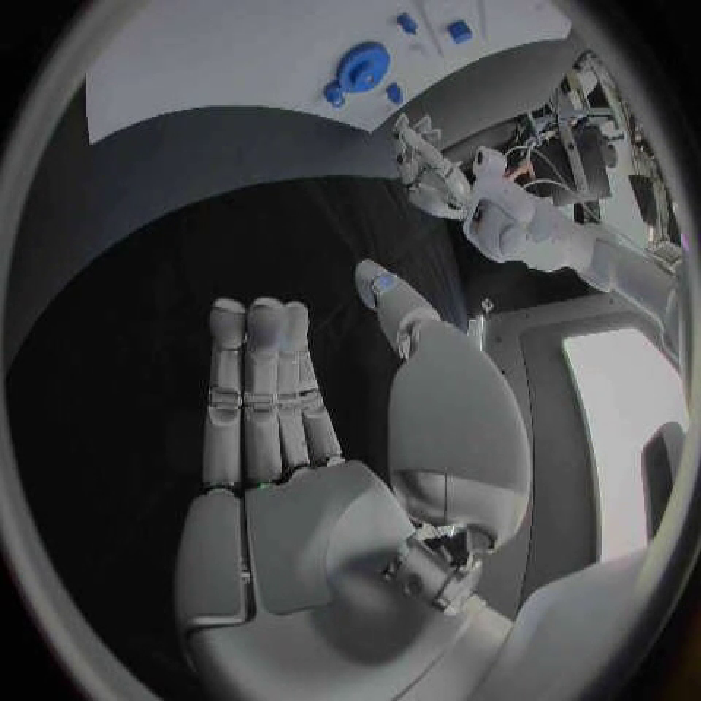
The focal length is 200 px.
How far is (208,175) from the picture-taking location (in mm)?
180

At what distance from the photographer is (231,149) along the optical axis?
0.168 metres

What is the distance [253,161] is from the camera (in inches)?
8.49

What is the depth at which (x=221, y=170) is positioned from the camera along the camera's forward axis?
0.188 m

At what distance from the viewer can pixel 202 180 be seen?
0.179m
